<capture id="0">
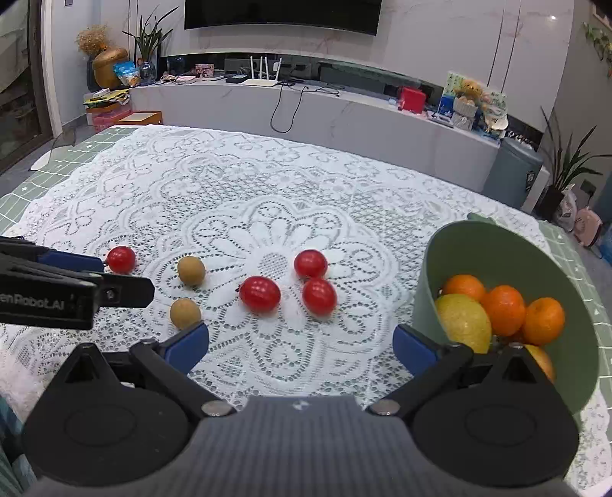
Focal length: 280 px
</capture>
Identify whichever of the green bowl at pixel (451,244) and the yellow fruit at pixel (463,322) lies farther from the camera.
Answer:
the green bowl
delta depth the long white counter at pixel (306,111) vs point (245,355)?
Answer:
about 120.1 cm
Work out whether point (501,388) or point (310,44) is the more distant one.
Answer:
point (310,44)
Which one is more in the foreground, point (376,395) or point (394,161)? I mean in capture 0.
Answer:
point (376,395)
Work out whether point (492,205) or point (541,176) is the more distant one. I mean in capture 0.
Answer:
point (541,176)
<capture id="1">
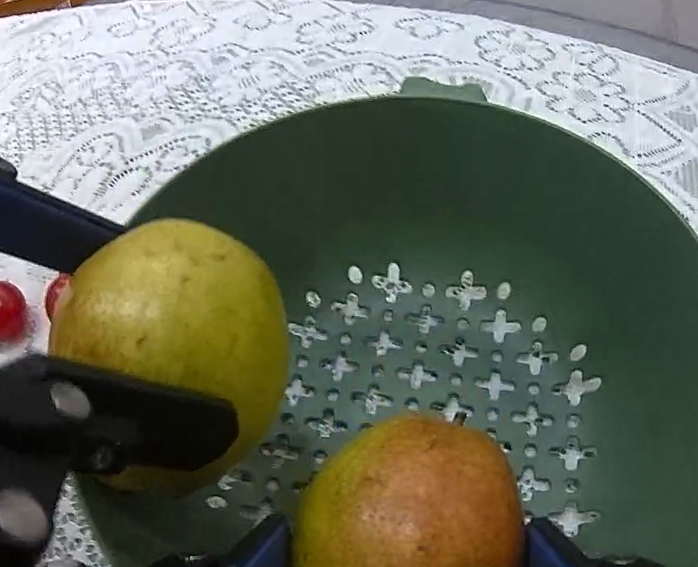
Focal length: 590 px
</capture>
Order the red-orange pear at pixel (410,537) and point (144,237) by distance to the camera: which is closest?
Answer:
the red-orange pear at pixel (410,537)
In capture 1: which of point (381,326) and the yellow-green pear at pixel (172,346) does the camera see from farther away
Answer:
point (381,326)
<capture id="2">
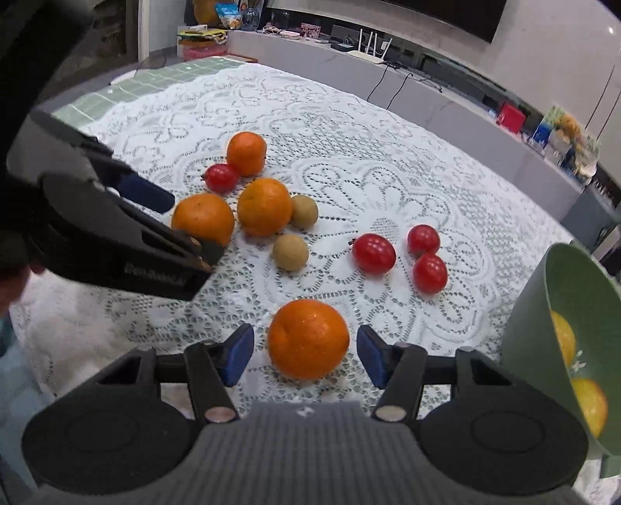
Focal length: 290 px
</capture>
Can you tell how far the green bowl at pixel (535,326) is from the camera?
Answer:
about 14.4 cm
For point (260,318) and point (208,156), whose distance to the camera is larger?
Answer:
point (208,156)
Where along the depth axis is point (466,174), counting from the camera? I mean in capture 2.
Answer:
about 38.6 cm
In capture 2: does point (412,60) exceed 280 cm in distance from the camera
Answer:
no
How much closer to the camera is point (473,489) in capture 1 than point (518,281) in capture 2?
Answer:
13.8 cm
